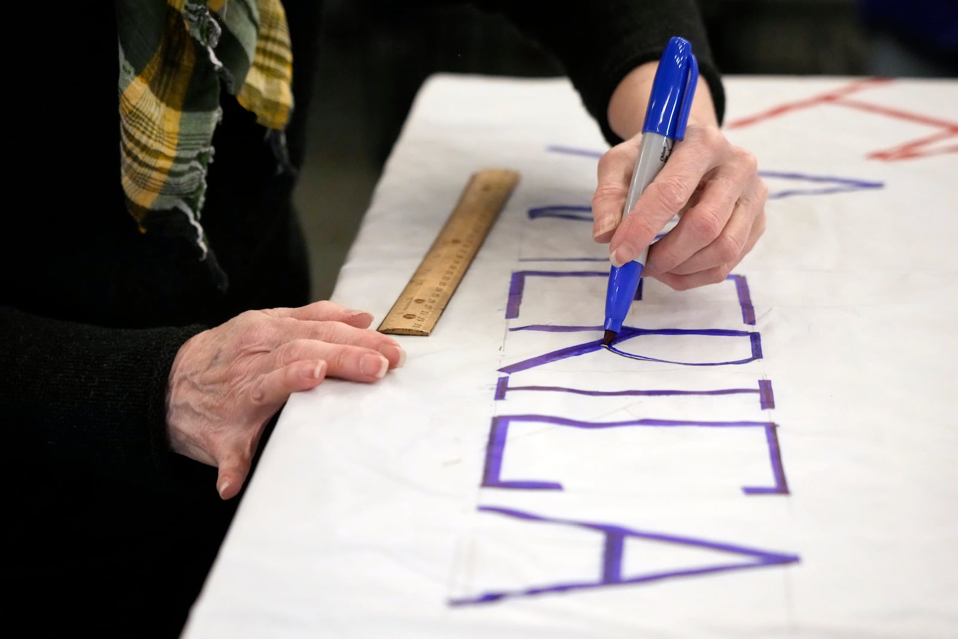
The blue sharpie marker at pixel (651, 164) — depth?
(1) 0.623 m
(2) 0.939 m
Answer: (1) 0.623 m
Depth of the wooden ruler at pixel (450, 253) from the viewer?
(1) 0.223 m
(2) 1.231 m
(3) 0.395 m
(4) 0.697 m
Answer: (4) 0.697 m
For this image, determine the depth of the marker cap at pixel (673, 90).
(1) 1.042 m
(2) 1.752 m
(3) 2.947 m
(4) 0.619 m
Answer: (4) 0.619 m
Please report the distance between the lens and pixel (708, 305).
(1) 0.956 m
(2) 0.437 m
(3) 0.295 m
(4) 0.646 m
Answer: (4) 0.646 m
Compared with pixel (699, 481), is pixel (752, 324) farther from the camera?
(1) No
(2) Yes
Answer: (2) Yes
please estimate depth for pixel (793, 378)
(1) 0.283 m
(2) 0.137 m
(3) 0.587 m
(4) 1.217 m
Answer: (3) 0.587 m
